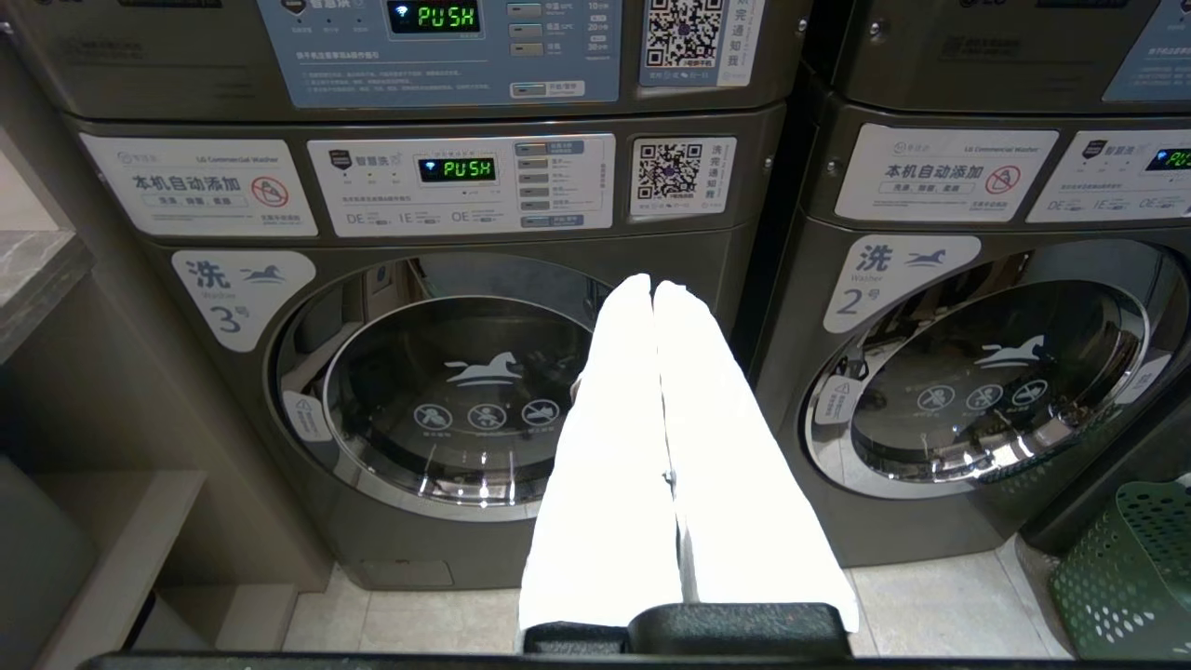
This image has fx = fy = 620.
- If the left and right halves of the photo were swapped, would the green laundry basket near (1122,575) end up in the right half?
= no
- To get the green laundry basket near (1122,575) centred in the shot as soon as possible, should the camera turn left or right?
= right
